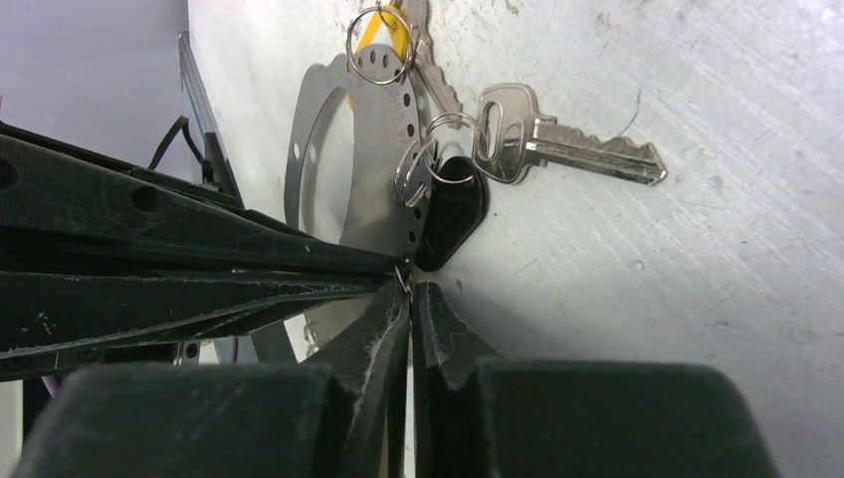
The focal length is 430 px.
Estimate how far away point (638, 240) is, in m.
0.087
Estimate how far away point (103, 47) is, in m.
0.546
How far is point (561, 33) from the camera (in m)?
0.094
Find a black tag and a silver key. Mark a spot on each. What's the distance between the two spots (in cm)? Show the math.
Black tag: at (458, 206), depth ≈ 13.2 cm
Silver key: at (528, 141), depth ≈ 10.6 cm
Offset across the image ≈ 2.1 cm
Depth offset = 13.2 − 10.6 = 2.6 cm
Distance = √(offset across the image² + depth offset²) = √(2.1² + 2.6²) = 3.3 cm
